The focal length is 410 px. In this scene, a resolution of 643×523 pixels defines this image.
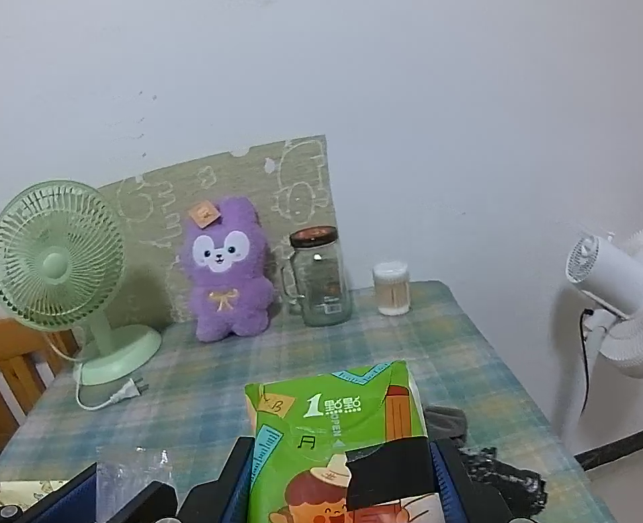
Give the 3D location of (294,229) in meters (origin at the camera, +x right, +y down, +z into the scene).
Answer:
(-0.046, -0.055, 0.707)

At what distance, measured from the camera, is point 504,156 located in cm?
68.1

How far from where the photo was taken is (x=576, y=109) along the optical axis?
0.654 meters

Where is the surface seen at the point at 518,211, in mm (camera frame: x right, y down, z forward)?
(363, -107, 713)

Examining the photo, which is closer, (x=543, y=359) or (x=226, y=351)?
(x=226, y=351)

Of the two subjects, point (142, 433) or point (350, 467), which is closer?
point (350, 467)

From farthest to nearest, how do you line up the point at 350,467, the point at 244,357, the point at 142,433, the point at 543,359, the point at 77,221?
1. the point at 543,359
2. the point at 244,357
3. the point at 77,221
4. the point at 142,433
5. the point at 350,467

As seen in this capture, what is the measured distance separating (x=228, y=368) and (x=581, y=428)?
3.194 ft

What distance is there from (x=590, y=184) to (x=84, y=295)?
0.908 meters

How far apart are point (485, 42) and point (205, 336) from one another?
691 millimetres

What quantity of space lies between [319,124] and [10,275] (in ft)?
1.703

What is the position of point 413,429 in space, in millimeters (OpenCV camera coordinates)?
(25, 45, 103)

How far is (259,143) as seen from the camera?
660 mm

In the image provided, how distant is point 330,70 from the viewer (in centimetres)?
62.9

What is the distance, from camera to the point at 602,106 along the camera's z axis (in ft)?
2.132

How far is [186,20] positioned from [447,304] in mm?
641

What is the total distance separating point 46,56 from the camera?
56.8cm

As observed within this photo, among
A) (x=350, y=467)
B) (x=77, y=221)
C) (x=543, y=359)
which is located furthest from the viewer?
(x=543, y=359)

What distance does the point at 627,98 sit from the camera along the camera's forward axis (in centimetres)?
64.2

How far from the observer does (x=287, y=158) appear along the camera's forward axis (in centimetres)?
67.2

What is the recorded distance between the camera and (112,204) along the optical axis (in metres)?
0.667

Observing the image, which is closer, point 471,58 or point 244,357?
point 244,357

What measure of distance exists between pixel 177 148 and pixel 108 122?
141mm
